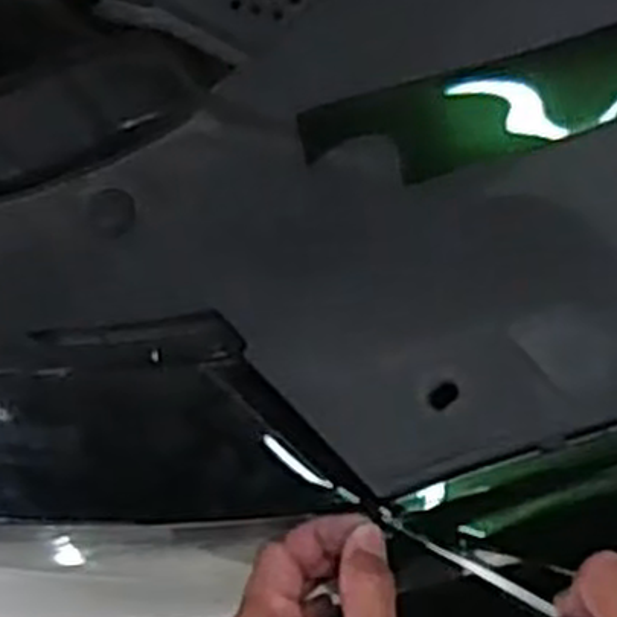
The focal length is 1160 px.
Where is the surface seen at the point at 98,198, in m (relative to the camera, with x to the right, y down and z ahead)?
(-0.088, -0.045, 0.488)

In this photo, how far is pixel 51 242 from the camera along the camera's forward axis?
0.490 meters

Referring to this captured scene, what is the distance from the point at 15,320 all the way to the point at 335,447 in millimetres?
146

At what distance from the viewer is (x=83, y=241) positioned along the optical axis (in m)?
0.486

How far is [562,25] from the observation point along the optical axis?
0.470 metres

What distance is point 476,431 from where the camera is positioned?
1.518 ft

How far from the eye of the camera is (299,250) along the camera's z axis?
472 millimetres

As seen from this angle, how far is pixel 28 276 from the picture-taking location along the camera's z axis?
48.9 cm

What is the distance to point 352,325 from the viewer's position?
1.534 feet

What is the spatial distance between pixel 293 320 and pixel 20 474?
0.427ft

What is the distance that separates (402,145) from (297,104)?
0.046 meters

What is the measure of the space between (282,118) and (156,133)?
0.177 feet

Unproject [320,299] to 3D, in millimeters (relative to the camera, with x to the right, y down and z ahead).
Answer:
(5, -3, 470)

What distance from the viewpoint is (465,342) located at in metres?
0.467

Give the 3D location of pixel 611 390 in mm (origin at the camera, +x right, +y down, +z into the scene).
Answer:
(120, 33, 465)

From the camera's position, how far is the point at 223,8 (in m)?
0.484

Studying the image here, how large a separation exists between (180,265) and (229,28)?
9.7cm

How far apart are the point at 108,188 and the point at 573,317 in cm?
19.6
